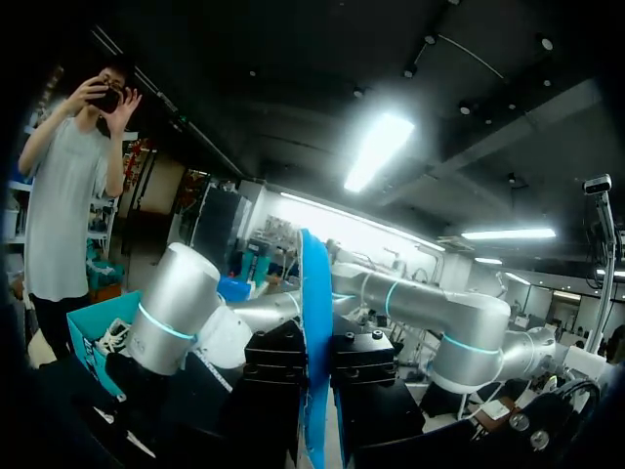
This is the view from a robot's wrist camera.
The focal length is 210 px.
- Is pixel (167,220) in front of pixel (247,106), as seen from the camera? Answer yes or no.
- No
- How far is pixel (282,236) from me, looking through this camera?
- 468 cm
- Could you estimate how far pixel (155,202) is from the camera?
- 307 cm
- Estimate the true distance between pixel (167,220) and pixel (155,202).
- 59 cm
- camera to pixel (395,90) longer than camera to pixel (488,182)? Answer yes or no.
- No
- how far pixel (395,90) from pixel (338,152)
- 168 cm
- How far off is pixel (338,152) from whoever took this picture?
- 324 cm
